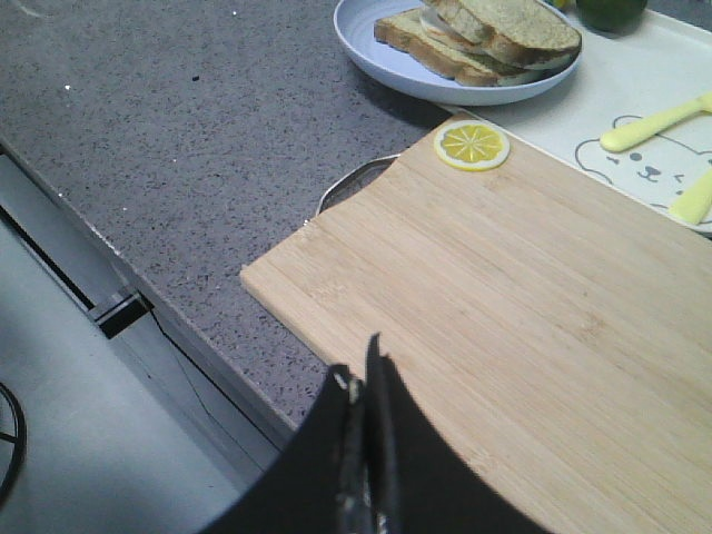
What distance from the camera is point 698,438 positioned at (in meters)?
0.285

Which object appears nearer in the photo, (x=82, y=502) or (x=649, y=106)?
(x=649, y=106)

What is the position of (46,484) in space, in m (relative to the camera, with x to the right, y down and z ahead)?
(-0.640, 0.481, 1.154)

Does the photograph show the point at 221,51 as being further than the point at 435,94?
Yes

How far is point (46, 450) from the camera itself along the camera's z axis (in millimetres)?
1200

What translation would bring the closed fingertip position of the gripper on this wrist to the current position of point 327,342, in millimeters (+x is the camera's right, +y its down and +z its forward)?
(-18, 20, 209)

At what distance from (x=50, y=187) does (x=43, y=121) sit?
8.7 centimetres

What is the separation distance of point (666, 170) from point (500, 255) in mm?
175

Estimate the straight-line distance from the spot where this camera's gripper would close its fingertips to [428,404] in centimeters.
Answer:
19.4

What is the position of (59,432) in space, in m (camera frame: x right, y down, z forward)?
(-0.648, 0.394, 1.223)

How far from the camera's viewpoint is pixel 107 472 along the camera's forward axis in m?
1.162

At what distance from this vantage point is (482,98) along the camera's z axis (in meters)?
0.436

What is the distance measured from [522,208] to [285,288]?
17.7cm

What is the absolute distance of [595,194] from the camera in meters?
0.398

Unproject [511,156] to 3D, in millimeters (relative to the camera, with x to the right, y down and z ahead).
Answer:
(122, -75, 424)

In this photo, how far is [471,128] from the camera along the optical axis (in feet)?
1.441

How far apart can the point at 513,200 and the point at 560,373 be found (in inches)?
5.34

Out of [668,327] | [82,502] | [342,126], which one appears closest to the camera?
[668,327]

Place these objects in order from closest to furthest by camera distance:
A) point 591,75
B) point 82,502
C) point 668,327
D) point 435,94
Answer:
point 668,327 < point 435,94 < point 591,75 < point 82,502

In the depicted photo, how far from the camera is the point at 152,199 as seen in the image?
42.3 centimetres

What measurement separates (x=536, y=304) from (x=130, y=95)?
0.402 metres

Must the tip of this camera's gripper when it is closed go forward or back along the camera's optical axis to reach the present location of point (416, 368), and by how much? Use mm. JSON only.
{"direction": "forward", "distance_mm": 196}

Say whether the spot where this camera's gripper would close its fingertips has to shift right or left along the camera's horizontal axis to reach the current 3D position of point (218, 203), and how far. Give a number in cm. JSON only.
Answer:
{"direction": "left", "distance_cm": 10.6}

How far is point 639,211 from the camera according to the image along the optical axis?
1.266 ft

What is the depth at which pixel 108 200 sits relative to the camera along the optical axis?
423mm

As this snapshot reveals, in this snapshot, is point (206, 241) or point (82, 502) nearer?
point (206, 241)

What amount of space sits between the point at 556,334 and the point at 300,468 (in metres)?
0.282
